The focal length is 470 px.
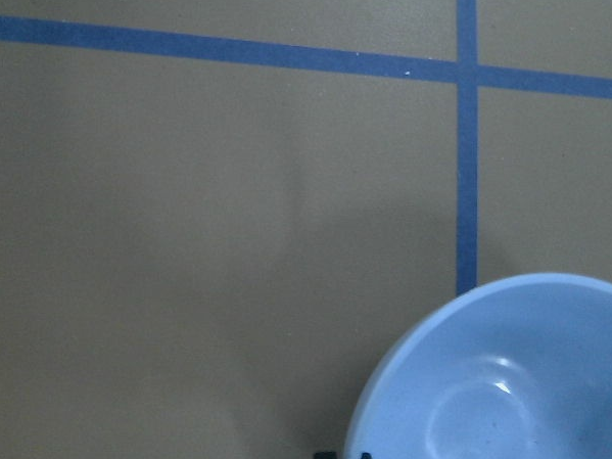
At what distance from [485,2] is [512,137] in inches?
2.48

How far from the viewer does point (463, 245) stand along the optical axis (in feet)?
0.680

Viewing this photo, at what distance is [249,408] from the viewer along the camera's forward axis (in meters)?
0.188

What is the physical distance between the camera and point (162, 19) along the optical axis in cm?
19.0

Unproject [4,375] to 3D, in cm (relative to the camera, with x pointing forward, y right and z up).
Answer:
(17.4, -11.0, -5.4)

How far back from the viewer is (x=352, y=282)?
19.8cm

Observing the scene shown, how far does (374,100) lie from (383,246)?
63 millimetres

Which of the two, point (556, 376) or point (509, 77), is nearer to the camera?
point (556, 376)

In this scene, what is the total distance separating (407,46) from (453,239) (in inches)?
3.42

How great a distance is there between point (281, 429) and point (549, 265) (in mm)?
138

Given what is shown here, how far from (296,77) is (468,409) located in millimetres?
154

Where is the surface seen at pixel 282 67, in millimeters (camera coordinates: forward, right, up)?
(197, -10, 67)

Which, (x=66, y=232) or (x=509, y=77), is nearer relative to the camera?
(x=66, y=232)

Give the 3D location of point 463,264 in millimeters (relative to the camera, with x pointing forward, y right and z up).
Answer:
(207, 69, -15)

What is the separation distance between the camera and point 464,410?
19.4 centimetres

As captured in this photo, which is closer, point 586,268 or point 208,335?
point 208,335

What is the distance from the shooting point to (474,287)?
0.207 metres

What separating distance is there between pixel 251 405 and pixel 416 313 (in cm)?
7.8

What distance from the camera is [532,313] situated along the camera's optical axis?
0.181 metres

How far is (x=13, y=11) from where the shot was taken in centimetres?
18.1

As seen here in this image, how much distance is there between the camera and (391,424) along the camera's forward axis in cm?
18.4
